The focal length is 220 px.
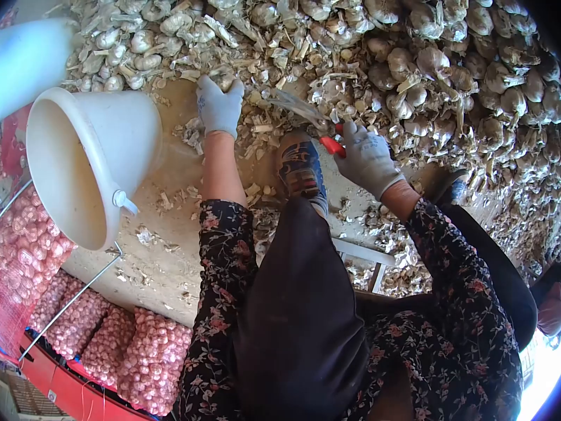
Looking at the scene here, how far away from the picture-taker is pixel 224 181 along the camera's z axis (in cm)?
31.4

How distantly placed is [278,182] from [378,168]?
257 mm

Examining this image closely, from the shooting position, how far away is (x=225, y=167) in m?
0.317

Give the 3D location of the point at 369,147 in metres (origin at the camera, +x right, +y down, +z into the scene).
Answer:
(0.143, -0.100, 0.314)

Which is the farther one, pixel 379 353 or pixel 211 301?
pixel 211 301

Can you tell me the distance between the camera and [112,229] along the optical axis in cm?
27.7

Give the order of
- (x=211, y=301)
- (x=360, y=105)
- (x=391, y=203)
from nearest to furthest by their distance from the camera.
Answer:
(x=211, y=301)
(x=391, y=203)
(x=360, y=105)

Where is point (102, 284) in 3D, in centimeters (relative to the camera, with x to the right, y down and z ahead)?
(-115.7, 47.9, 99.0)

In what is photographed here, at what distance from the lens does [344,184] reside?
494mm

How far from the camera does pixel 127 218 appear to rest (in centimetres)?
61.7

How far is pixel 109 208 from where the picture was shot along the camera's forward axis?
24.8 cm

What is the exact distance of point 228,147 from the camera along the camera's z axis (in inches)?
12.59

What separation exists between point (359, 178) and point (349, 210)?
21.2cm

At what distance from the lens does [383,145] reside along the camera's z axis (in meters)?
0.330

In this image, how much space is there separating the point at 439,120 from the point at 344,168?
0.250 m

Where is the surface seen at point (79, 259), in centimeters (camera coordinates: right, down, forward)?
(-121.0, 28.6, 85.0)

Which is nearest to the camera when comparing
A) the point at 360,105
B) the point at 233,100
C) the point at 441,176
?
the point at 233,100

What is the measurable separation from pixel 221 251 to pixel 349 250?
0.399 m

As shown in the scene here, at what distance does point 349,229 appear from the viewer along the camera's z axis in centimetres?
56.3

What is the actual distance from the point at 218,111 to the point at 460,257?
0.436 m

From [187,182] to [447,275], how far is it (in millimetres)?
581

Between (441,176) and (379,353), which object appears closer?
(379,353)

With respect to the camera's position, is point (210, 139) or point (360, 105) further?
point (360, 105)
